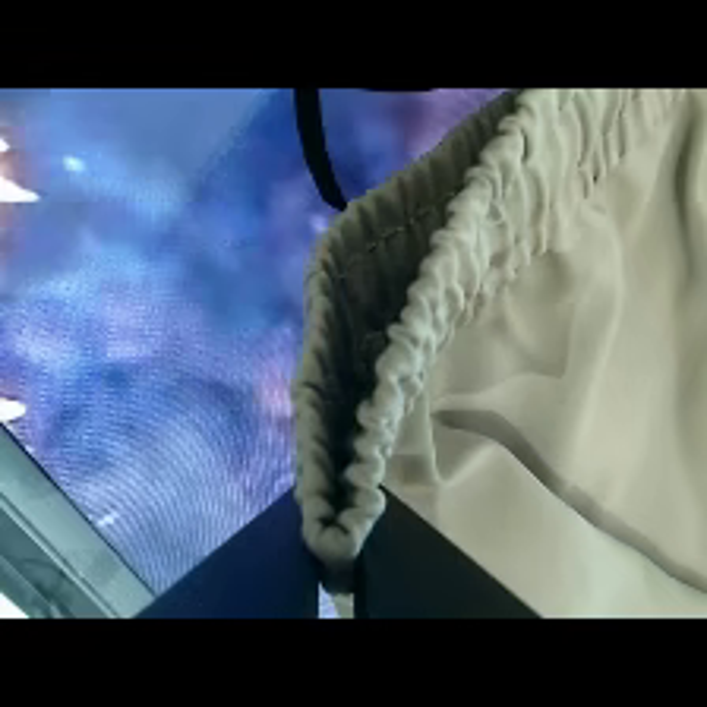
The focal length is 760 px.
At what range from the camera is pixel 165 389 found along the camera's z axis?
18.7cm

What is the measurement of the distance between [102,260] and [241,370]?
0.044 metres

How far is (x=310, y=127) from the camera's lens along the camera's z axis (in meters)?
0.184

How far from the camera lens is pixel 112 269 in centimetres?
17.3

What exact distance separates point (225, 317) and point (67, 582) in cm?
7.7

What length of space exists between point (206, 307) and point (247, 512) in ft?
0.193

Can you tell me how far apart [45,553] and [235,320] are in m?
0.073

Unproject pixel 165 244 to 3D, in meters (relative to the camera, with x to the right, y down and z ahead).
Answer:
(-0.038, -0.028, 0.177)

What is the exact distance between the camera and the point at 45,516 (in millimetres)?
182

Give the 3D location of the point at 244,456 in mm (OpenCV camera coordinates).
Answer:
(-22, 24, 201)

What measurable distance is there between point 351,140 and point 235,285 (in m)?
0.047

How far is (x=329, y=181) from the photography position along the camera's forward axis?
0.191 m

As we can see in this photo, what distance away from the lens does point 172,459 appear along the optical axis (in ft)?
0.631

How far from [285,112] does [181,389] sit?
72 mm

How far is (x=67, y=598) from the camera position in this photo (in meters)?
0.190

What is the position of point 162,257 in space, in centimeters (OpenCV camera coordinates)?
(-3.9, -2.5, 17.7)

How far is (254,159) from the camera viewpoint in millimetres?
180

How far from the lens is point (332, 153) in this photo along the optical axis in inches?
7.42
